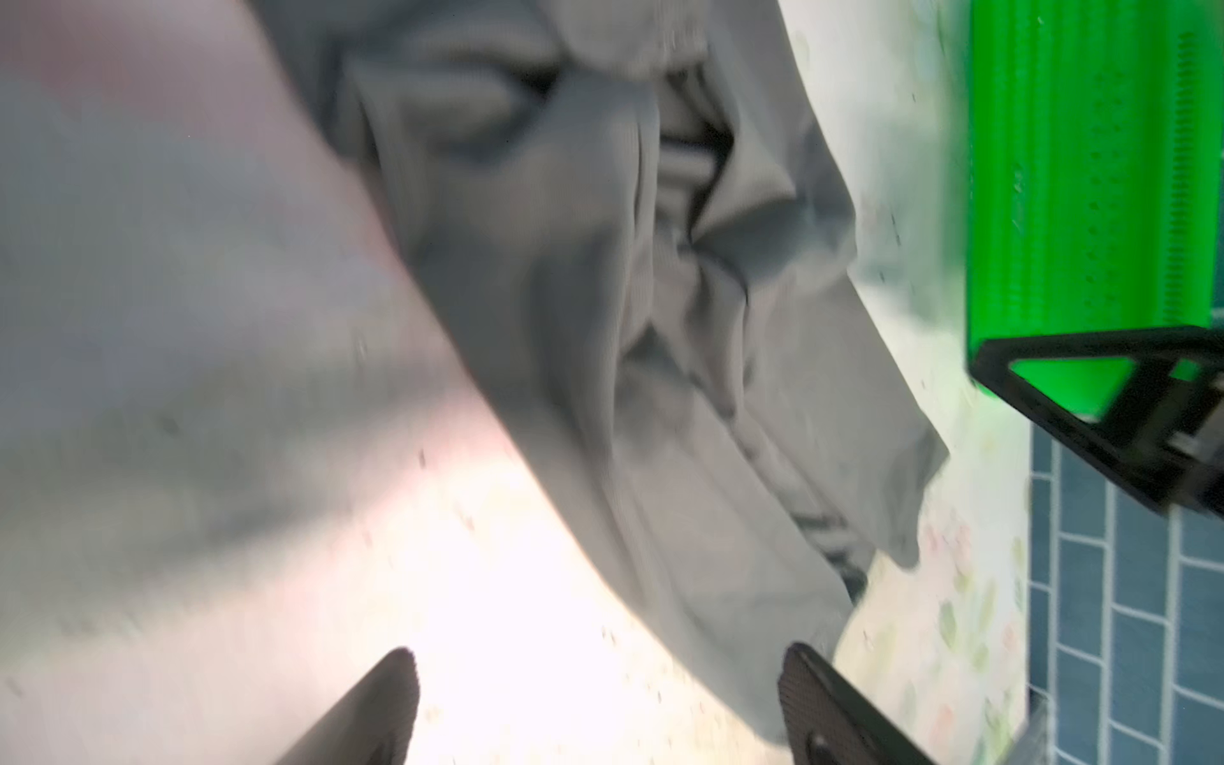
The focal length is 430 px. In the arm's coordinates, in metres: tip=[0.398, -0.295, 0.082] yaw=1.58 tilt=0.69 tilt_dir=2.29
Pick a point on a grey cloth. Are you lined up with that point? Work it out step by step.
Grey cloth: at (622, 211)
Going straight down, the gripper lands at: (488, 560)
Gap right in the image: about 0.029 m
Gap up in the image: about 0.107 m
Image right, in the arm's axes = (cos(yaw), sin(yaw)) = (cos(1.58), sin(1.58)) = (-0.009, 1.000)
Image up, in the arm's axes = (-sin(yaw), cos(yaw)) = (-1.000, -0.009)
Move = gap right * image right + gap up * image up = 0.029 * (-0.009, 1.000) + 0.107 * (-1.000, -0.009) = (-0.107, 0.028) m
Target = tip + move = (0.398, -0.295) + (-0.107, 0.028) = (0.291, -0.267) m
Length of the move = sqrt((-0.107)^2 + 0.028^2) = 0.111 m
Lined up (within 0.02 m)? 0.111 >= 0.02, so no
